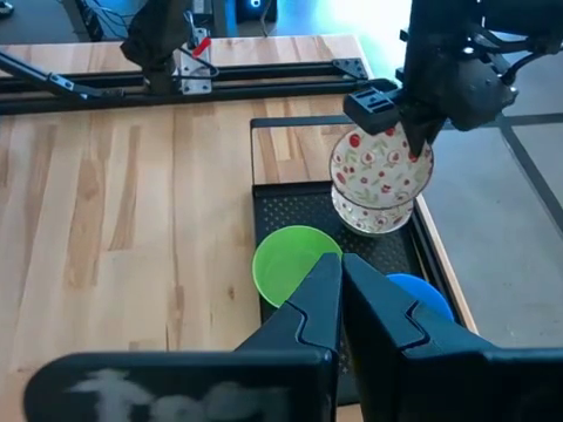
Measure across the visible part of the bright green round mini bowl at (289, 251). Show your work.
Actual size ≈ 10.9 cm
Edge pixels: (256, 285), (320, 232)
Size in pixels = √((320 - 256)² + (285 - 232)²) = 83 px
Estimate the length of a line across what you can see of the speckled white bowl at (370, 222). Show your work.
Actual size ≈ 10.0 cm
Edge pixels: (335, 207), (406, 221)
Size in pixels = √((406 - 335)² + (221 - 207)²) = 72 px
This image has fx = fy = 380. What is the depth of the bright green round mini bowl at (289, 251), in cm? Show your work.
Distance = focal length · actual size / size in pixels = 380 · 10.9 / 83 = 49.9 cm
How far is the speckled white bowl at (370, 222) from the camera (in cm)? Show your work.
Distance = focal length · actual size / size in pixels = 380 · 10.0 / 72 = 52.8 cm
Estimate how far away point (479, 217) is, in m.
1.646
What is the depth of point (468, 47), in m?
0.353
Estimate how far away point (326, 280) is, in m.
0.086
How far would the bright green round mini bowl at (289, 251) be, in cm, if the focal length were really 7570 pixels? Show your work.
Distance = focal length · actual size / size in pixels = 7570 · 10.9 / 83 = 994.1 cm
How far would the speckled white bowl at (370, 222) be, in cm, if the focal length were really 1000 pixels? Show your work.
Distance = focal length · actual size / size in pixels = 1000 · 10.0 / 72 = 138.9 cm
